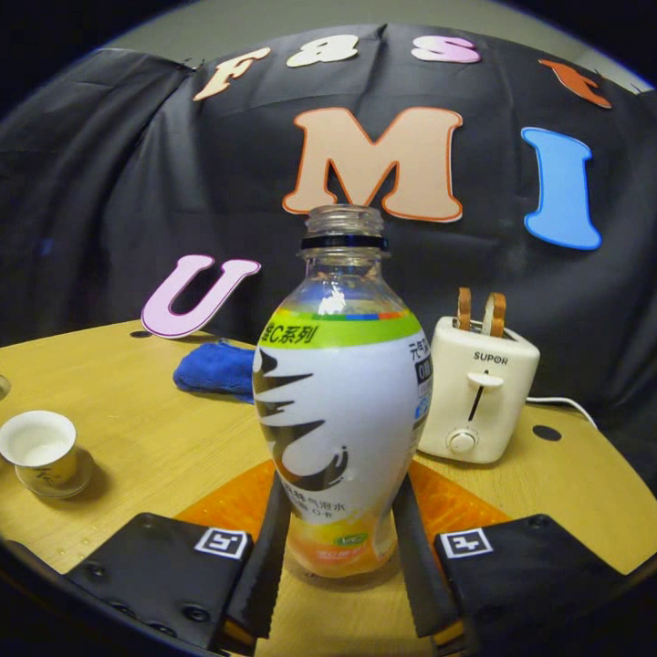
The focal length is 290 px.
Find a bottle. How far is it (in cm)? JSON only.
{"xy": [343, 352], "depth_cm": 7.6}
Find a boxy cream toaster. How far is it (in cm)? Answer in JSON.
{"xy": [485, 366], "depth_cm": 28.4}
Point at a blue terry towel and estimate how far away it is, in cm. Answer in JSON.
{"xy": [213, 370], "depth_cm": 38.8}
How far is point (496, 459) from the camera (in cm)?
29.9
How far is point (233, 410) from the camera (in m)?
0.370
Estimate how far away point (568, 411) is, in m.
0.472
